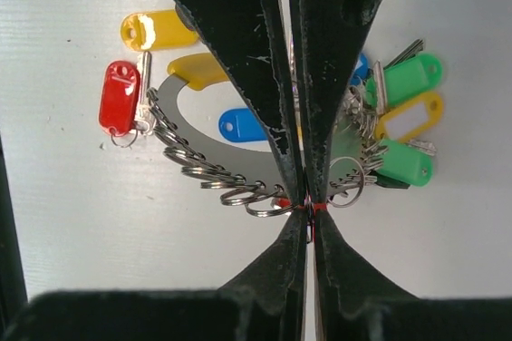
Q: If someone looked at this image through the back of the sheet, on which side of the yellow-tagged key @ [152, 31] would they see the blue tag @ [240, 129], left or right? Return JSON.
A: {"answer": "left"}
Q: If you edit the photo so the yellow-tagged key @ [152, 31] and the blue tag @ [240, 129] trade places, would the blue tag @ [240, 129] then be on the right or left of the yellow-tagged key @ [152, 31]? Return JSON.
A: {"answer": "left"}
